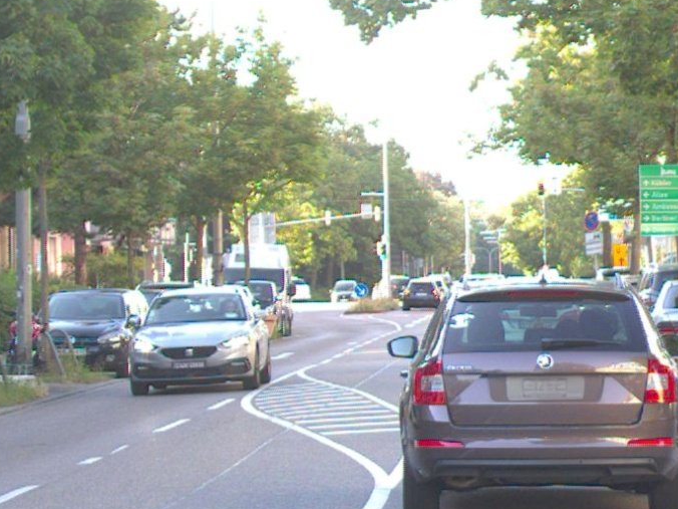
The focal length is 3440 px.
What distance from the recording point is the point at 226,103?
77.9m

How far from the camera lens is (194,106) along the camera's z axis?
7747 centimetres

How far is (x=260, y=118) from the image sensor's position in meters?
79.1

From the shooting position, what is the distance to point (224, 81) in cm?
7829

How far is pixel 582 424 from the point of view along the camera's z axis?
64.3 ft

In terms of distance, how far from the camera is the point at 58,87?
44.5 m

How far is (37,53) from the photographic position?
4393 cm

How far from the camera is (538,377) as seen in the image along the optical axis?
19640 millimetres

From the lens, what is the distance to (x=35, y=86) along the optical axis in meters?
43.9
